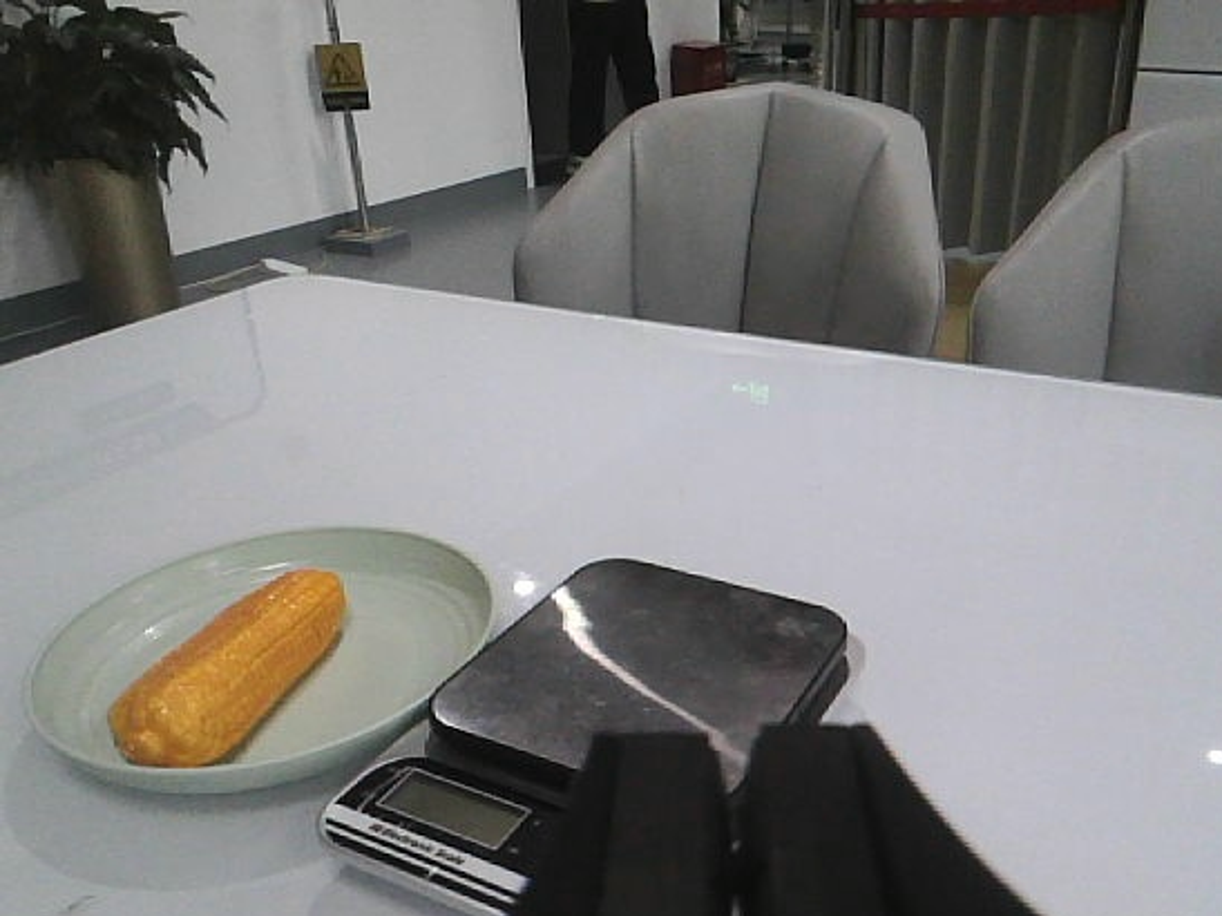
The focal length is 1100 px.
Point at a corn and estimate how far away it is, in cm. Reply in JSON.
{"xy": [195, 704], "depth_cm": 43.4}
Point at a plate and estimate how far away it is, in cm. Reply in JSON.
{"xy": [418, 597], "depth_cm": 56.0}
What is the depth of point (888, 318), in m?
1.12
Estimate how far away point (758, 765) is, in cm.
10.7
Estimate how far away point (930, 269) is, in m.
1.08
